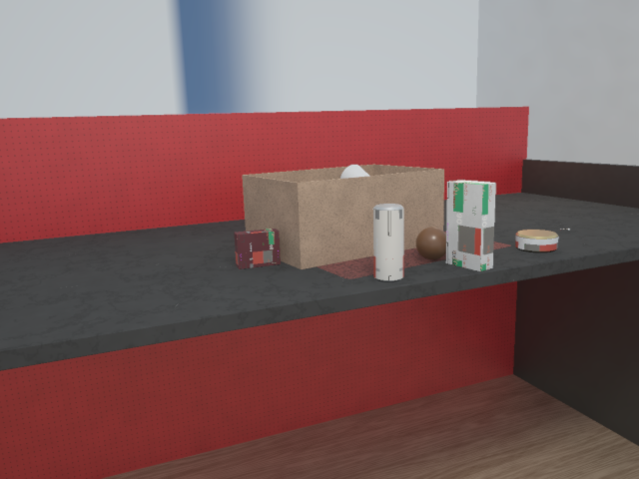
measured depth of the ball near <431, 242> = 1.056 metres
measured depth of the point at <437, 184> = 1.206 metres
measured depth of the box near <257, 248> = 1.072 metres
measured depth of the point at <543, 242> = 1.110 metres
measured depth of the can near <536, 240> = 1.112 metres
